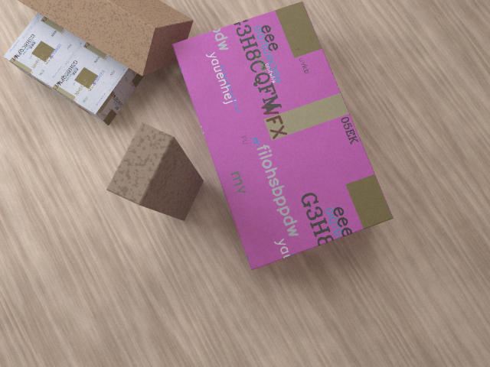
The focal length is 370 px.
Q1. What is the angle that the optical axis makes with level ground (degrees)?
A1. 81

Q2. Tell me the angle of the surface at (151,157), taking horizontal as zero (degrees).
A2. 0

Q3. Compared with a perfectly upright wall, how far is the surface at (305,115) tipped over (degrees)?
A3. 90

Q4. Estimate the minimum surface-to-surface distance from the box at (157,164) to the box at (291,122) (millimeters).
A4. 16

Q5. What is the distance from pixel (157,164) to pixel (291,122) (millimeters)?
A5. 156

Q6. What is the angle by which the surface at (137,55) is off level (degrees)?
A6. 43

